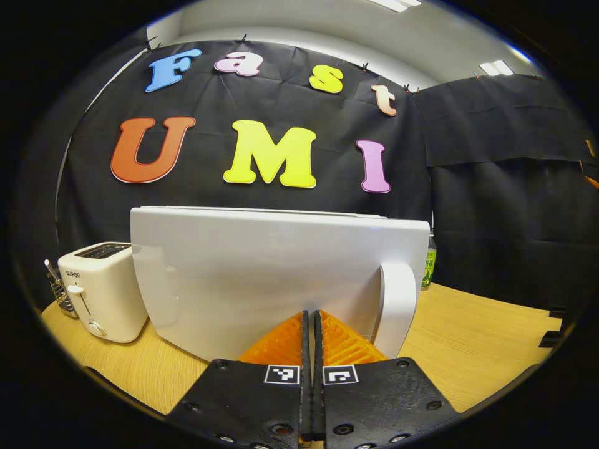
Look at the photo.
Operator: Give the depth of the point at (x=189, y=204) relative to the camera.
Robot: 574 millimeters.
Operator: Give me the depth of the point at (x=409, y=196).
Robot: 915 millimeters.
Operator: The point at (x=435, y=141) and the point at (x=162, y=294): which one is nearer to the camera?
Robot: The point at (x=162, y=294).
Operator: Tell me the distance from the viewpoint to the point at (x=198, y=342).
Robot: 162 millimeters.
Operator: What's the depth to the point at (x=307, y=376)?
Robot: 63 millimeters.
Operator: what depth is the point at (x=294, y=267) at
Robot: 141 millimeters.
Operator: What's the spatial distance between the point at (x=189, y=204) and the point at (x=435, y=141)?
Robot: 1286 millimeters.
